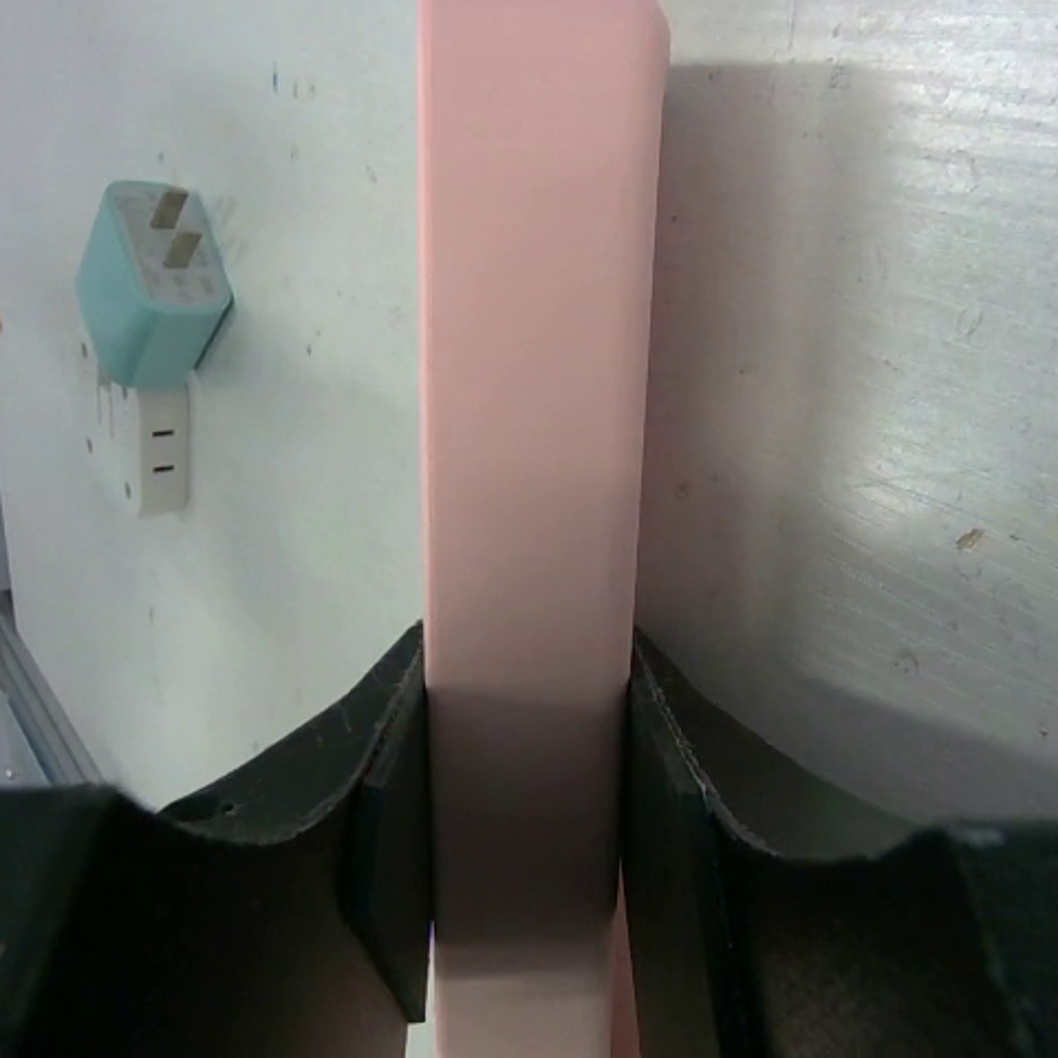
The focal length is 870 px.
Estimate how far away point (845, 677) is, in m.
0.122
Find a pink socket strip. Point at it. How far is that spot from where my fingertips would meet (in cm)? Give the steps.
Where the fingertips would meet: at (532, 647), depth ≈ 14.9 cm
Pink socket strip: at (538, 89), depth ≈ 9.4 cm
Ahead = object depth - fingertip depth = 9.4 - 14.9 = -5.5 cm
Right of the fingertips ≈ 0.1 cm
Down from the fingertips ≈ -6.7 cm
Total distance = √(ahead² + right² + down²) = √((-5.5)² + 0.1² + (-6.7)²) = 8.7 cm
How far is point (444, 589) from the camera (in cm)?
10.9
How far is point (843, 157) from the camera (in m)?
0.109
